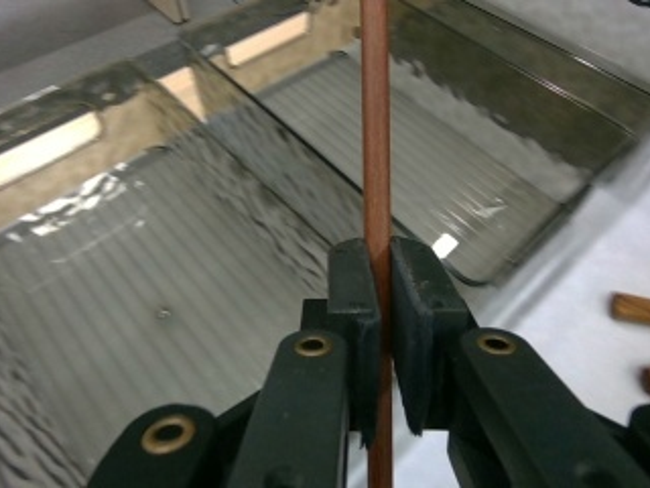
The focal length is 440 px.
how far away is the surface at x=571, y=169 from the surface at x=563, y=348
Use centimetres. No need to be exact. The surface at x=571, y=169 lies at a distance from the surface at x=563, y=348 of about 12cm.
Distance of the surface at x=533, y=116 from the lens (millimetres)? The surface at x=533, y=116 sits 295mm from the camera.
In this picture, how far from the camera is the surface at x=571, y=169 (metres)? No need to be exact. The camera sees the surface at x=571, y=169 at a depth of 0.29m.
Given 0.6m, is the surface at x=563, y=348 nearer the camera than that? Yes
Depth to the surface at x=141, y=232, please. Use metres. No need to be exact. The camera sees the surface at x=141, y=232 at a depth of 0.30m.
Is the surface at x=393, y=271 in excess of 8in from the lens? No
